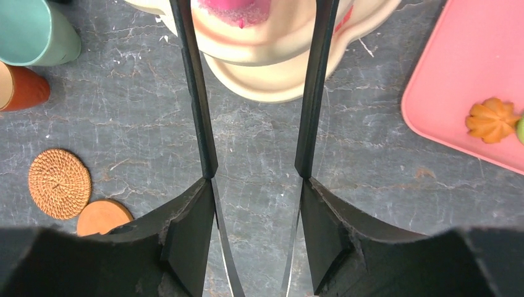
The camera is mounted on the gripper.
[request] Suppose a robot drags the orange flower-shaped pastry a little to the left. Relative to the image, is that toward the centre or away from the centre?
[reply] toward the centre
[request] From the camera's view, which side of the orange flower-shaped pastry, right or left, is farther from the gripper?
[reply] right
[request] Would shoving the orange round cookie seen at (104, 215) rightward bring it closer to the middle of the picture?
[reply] yes
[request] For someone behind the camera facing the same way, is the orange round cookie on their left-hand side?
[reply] yes
